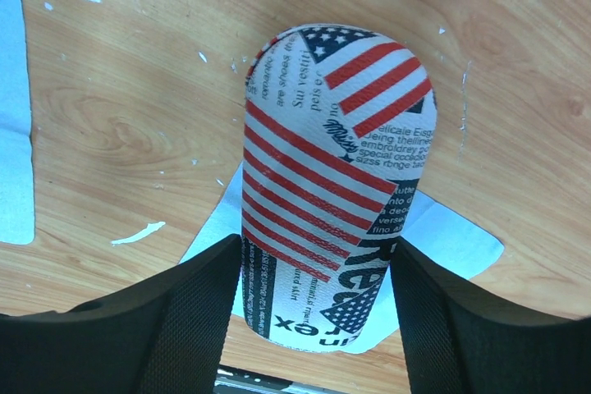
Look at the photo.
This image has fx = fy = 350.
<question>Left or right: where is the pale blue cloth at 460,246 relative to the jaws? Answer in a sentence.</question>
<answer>Horizontally, the pale blue cloth at 460,246 is offset from the gripper to the right.</answer>
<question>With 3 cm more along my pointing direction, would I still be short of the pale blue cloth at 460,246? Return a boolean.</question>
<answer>False</answer>
